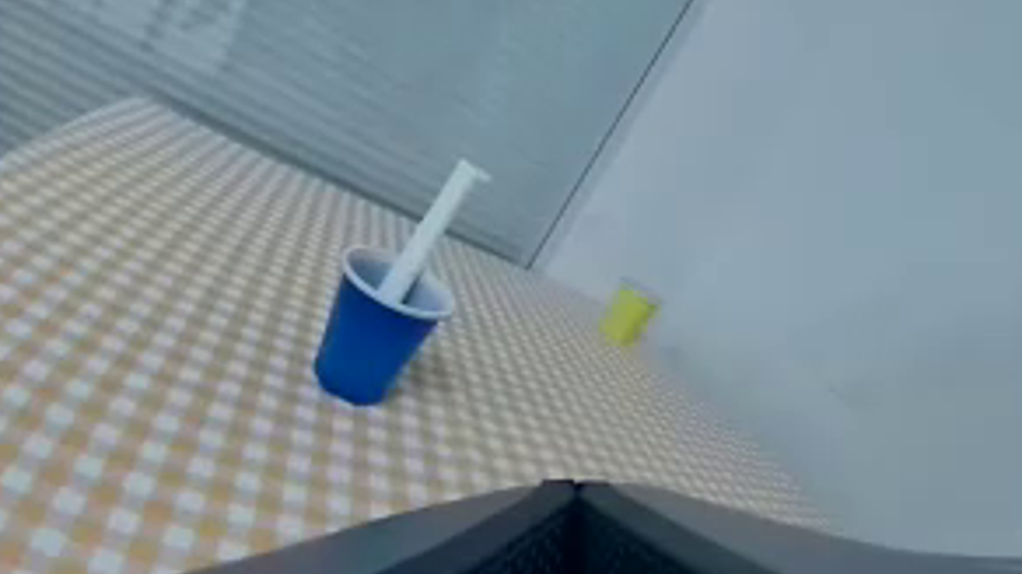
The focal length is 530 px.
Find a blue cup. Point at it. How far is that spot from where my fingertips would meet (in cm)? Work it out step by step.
Where the fingertips would meet: at (605, 482), depth ~ 11.0 cm
Blue cup: at (372, 337), depth ~ 27.9 cm
Forward = object depth - fingertip depth = 27.9 - 11.0 = 16.9 cm
Right of the fingertips ~ -11.7 cm
Down from the fingertips ~ 0.1 cm
Distance = sqrt(forward**2 + right**2 + down**2) = sqrt(16.9**2 + (-11.7)**2 + 0.1**2) = 20.6 cm
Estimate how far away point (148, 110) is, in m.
0.494
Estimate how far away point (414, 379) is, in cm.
35.8
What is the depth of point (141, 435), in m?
0.181
